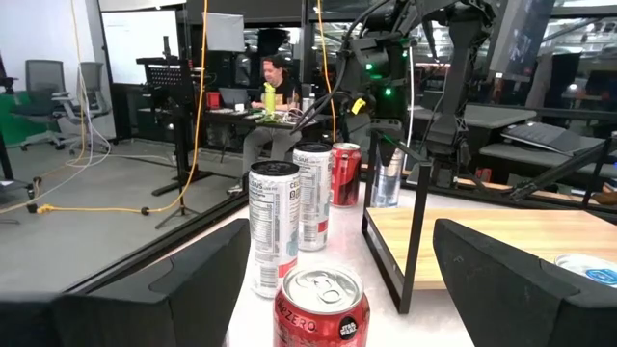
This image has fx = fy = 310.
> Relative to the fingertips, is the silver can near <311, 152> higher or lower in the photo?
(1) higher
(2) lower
(1) higher
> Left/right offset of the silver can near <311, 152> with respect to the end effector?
Left by 1.1 cm
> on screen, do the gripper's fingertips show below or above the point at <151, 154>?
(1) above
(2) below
(2) below
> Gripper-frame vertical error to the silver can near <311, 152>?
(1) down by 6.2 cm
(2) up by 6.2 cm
(1) down by 6.2 cm
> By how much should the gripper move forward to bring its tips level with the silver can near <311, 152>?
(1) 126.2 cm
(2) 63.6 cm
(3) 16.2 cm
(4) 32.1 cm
(4) 32.1 cm
